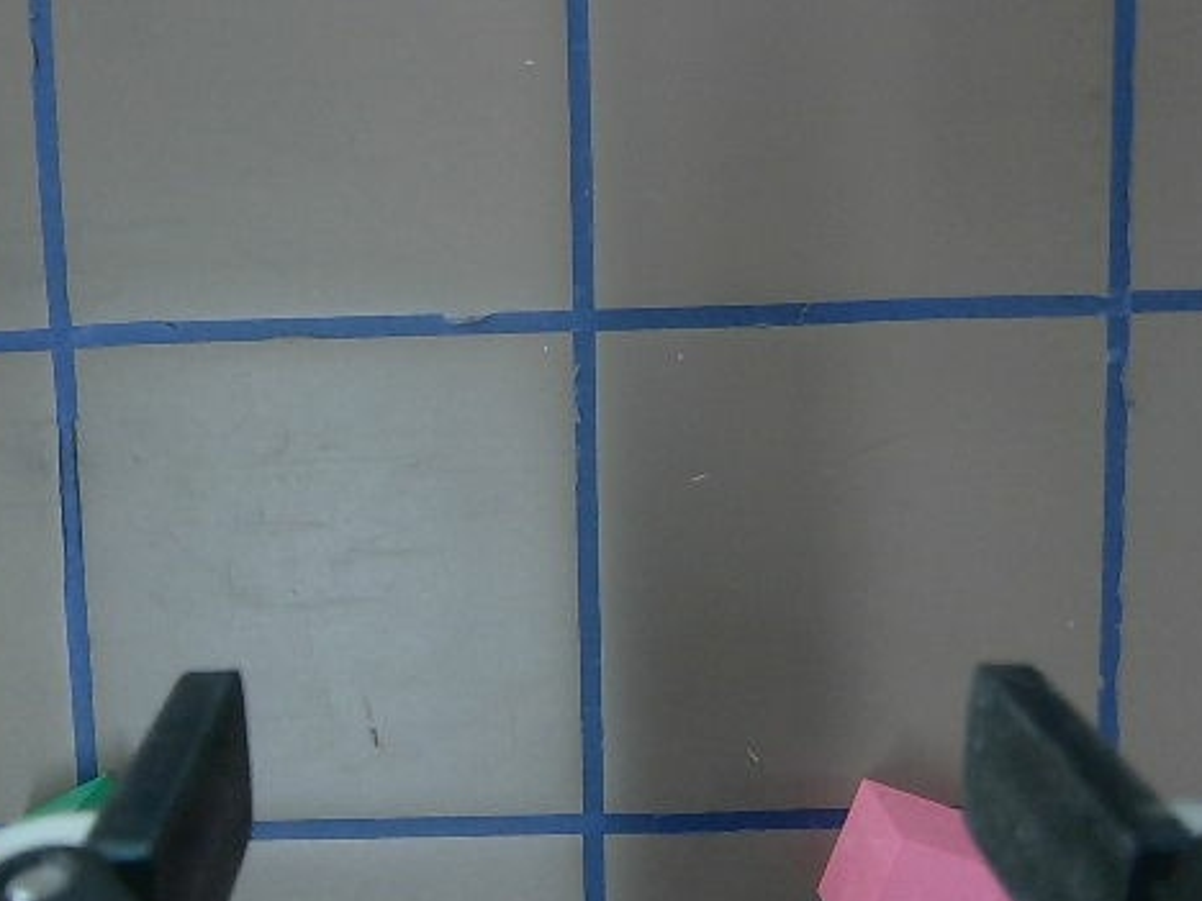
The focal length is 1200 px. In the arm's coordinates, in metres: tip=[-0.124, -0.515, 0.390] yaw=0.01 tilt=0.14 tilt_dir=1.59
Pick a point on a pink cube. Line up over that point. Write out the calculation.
Pink cube: pixel (923, 892)
Where the gripper would land: (566, 428)
Gap right in the image ~ 0.146 m
Gap up in the image ~ -0.191 m
Image right, in the arm's axes = (cos(yaw), sin(yaw)) = (cos(0.01), sin(0.01)) = (1.000, 0.010)
Image up, in the arm's axes = (-sin(yaw), cos(yaw)) = (-0.010, 1.000)
Move = gap right * image right + gap up * image up = 0.146 * (1.000, 0.010) + (-0.191) * (-0.010, 1.000) = (0.148, -0.190) m
Goal = tip + move = (-0.124, -0.515) + (0.148, -0.190) = (0.024, -0.705) m
Distance to move = sqrt(0.148**2 + (-0.190)**2) = 0.241 m
Lined up already (within 0.02 m)? 0.241 >= 0.02, so no
